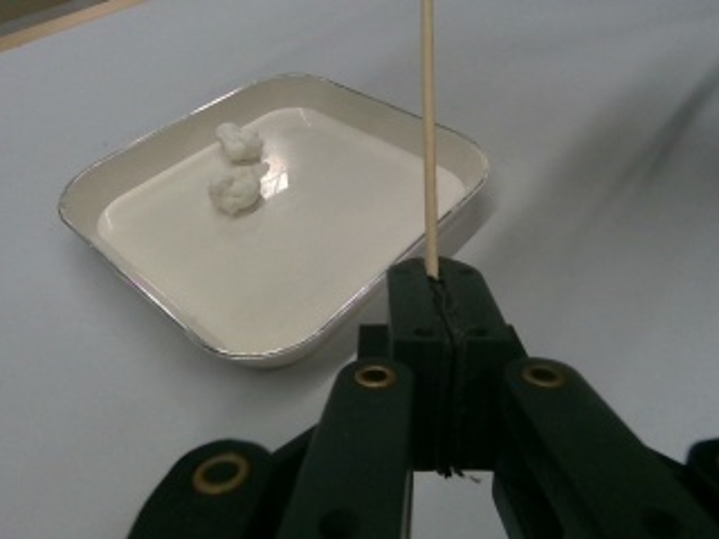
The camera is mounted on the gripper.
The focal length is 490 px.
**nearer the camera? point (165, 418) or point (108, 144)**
point (165, 418)

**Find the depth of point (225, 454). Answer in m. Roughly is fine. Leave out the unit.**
0.06

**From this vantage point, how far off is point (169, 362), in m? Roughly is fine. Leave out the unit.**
0.18

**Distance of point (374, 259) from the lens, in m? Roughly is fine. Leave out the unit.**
0.20

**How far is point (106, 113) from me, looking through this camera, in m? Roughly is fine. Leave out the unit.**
0.30

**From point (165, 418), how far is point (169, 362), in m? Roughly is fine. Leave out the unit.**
0.02

